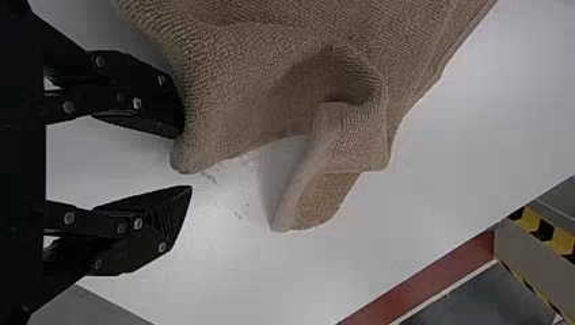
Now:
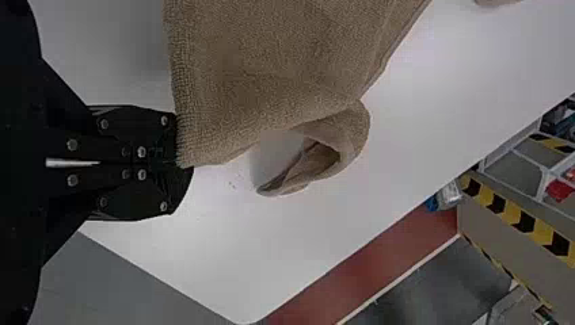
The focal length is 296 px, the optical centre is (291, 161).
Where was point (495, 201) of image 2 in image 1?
[542, 227]
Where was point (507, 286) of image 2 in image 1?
[551, 320]
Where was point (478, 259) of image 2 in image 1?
[517, 288]
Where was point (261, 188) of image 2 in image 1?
[273, 221]
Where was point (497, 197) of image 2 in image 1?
[544, 222]
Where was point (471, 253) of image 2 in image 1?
[509, 282]
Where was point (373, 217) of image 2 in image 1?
[410, 254]
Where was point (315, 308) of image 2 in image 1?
out of view
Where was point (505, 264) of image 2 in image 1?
[550, 299]
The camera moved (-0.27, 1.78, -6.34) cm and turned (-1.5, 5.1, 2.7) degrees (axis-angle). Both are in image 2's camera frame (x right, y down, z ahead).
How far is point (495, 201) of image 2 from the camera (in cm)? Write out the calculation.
In image 1: (542, 227)
Lens distortion: small
Corrected for the turn = (542, 227) rotated by (1.5, -5.1, -2.7) degrees = (501, 204)
Parallax in x = 501 - 495 = 6 px, too small to triangulate
Estimated depth ≈ 199.8 cm
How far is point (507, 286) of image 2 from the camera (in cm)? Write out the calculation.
In image 1: (551, 320)
Lens distortion: small
Corrected for the turn = (551, 320) rotated by (1.5, -5.1, -2.7) degrees = (511, 289)
Parallax in x = 511 - 507 = 4 px, too small to triangulate
Estimated depth ≈ 474.3 cm
